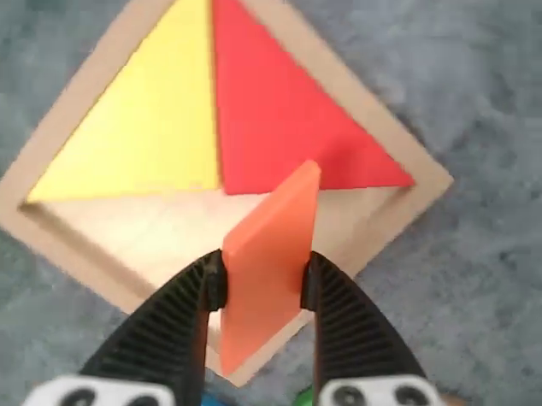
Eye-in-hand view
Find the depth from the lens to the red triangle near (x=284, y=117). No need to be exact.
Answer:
13 centimetres
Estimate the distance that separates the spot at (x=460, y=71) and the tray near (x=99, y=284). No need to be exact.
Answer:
16 centimetres
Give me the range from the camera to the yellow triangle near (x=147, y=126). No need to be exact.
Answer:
13 centimetres
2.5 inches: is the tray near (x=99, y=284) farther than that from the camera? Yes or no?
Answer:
yes
